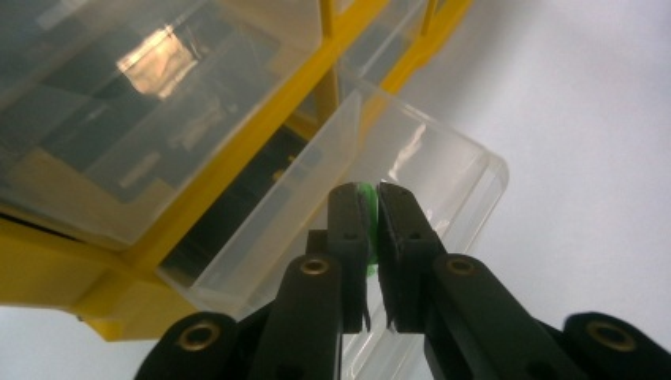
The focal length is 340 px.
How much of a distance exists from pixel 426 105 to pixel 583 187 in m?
0.130

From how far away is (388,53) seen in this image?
0.248 m

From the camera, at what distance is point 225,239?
22.4 centimetres

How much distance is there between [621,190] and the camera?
24.9 cm

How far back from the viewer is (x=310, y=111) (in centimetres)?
22.2

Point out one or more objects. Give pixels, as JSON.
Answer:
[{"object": "pulled-out clear drawer", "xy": [412, 168]}]

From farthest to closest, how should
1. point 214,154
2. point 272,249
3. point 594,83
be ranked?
point 594,83 → point 272,249 → point 214,154

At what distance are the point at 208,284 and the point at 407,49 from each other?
22.5cm

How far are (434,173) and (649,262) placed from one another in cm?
15.4

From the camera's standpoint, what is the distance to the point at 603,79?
28.5cm

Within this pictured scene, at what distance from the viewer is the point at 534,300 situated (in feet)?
0.729

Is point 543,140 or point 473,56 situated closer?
point 543,140

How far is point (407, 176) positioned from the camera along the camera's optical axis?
25.5 centimetres

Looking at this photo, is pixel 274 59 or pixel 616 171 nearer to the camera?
pixel 274 59

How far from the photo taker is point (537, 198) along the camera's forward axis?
247 mm

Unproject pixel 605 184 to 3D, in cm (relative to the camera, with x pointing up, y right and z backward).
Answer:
(0.4, 19.9, -25.1)

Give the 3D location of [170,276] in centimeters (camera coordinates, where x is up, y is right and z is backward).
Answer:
(-3.2, -6.2, -12.9)

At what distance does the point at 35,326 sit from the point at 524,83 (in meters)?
0.399
